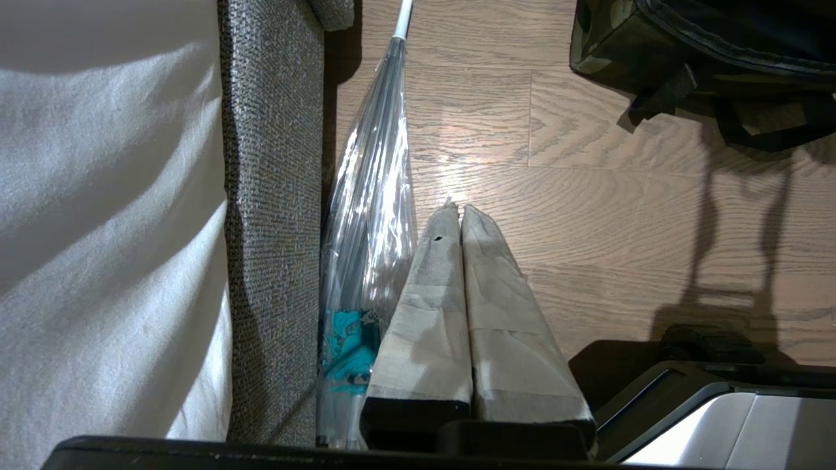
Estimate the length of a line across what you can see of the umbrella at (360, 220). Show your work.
Physical size ≈ 11.1 cm
Edge pixels: (329, 214), (413, 232)
Size in the image = √((413 − 329)² + (232 − 214)²) = 86 px
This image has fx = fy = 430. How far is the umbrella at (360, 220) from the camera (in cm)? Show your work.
Distance from the camera = focal length × physical size / size in the image = 430 × 11.1 / 86 = 55.5 cm
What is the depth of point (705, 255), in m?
0.578
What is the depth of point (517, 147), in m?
0.583
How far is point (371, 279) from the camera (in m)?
0.517
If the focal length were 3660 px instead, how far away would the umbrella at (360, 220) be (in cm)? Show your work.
Distance from the camera = focal length × physical size / size in the image = 3660 × 11.1 / 86 = 472.4 cm
